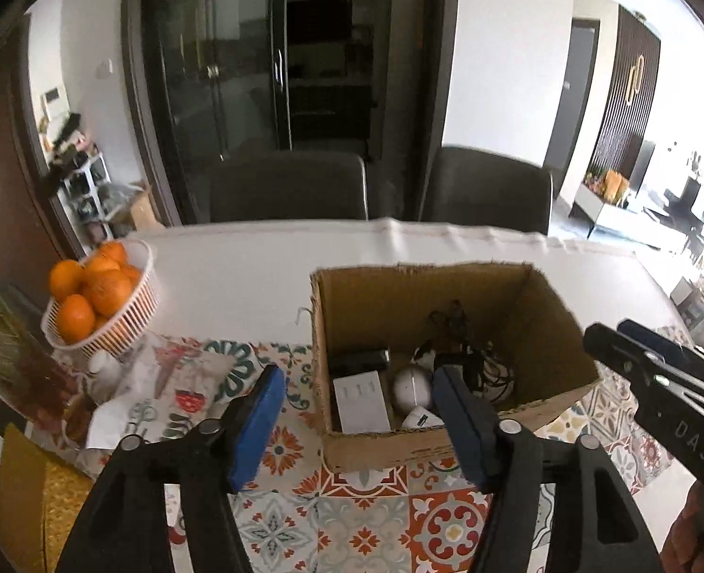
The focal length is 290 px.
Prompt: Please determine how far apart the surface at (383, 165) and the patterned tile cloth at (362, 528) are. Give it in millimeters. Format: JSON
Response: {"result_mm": 1620}

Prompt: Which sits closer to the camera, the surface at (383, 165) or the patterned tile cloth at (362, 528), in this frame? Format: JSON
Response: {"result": "patterned tile cloth at (362, 528)"}

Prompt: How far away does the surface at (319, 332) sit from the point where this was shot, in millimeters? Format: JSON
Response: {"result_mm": 226}

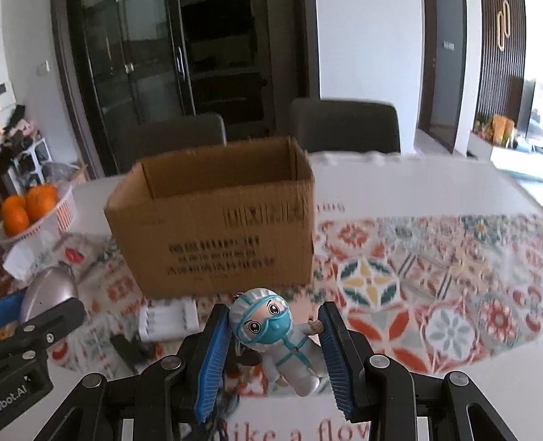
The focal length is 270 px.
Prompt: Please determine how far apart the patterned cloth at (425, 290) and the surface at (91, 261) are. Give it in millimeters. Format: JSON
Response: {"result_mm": 540}

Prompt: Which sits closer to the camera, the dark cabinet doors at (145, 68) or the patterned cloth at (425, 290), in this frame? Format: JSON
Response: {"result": "patterned cloth"}

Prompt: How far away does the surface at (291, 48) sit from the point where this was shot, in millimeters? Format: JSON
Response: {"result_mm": 1390}

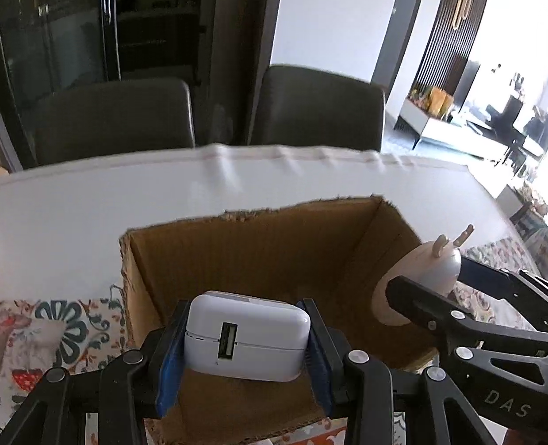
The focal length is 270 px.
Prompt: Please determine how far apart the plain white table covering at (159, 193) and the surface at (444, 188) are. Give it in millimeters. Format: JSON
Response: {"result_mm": 642}

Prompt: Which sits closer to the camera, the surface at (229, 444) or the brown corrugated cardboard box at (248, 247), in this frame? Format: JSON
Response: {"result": "surface at (229, 444)"}

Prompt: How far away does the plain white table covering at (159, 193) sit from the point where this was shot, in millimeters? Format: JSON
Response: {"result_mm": 399}

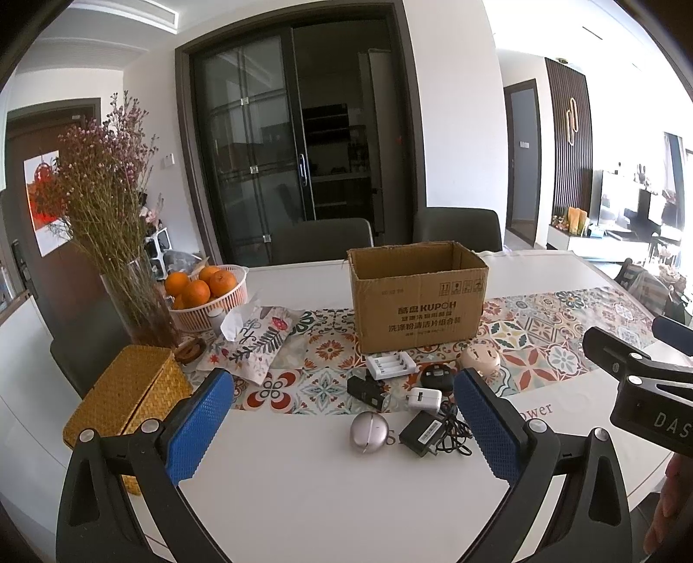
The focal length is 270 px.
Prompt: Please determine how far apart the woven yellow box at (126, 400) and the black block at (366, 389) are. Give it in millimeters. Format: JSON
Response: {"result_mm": 381}

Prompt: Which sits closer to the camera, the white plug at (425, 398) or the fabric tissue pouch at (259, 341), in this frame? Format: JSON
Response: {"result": "white plug"}

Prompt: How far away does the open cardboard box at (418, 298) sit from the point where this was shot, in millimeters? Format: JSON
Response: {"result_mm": 416}

